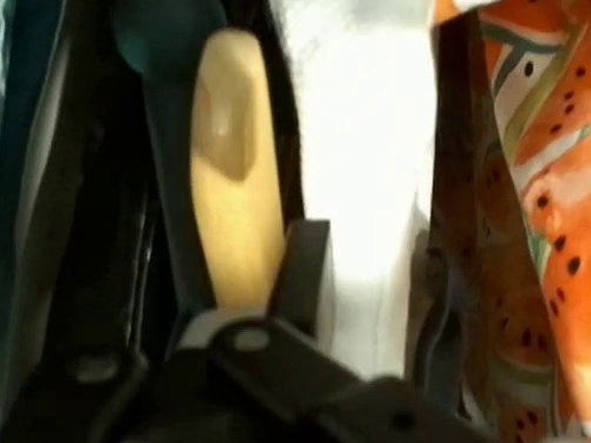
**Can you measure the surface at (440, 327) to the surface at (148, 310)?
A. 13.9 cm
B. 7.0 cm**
A. 13.9 cm

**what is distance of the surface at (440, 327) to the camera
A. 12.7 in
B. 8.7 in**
A. 12.7 in

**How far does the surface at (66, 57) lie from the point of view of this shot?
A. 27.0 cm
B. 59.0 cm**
A. 27.0 cm

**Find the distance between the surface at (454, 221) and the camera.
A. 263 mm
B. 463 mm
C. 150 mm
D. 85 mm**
B. 463 mm

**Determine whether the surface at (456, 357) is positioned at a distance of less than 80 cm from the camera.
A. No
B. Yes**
B. Yes

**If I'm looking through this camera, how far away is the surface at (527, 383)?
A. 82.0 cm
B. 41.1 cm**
B. 41.1 cm

